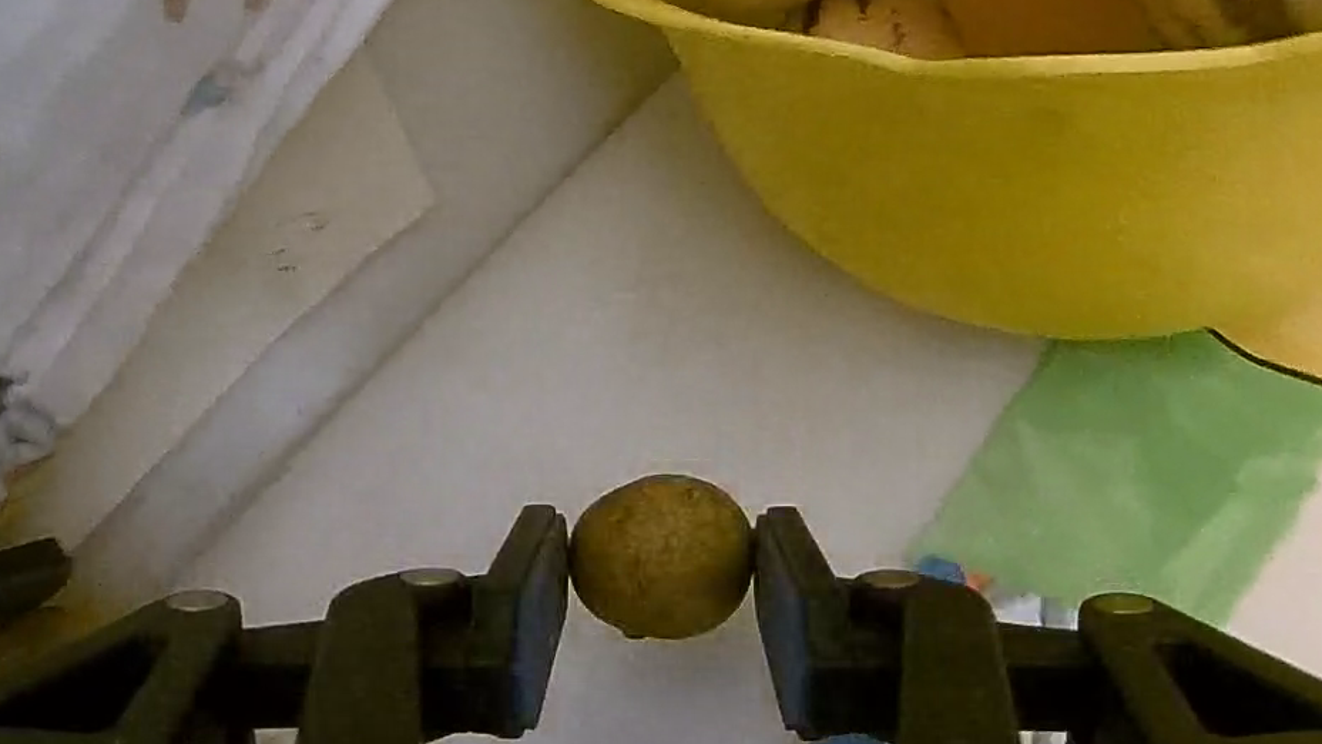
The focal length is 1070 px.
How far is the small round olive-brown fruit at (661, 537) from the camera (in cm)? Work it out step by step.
Physical span: about 2.0 cm
Endpoints: (661, 475), (661, 640)
Span in pixels = 640 - 475 = 165 px
Distance = focal length * physical span / span in pixels = 1070 * 2.0 / 165 = 13.0 cm
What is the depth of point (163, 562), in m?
0.193
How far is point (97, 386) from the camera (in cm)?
14.6
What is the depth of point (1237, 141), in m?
0.120
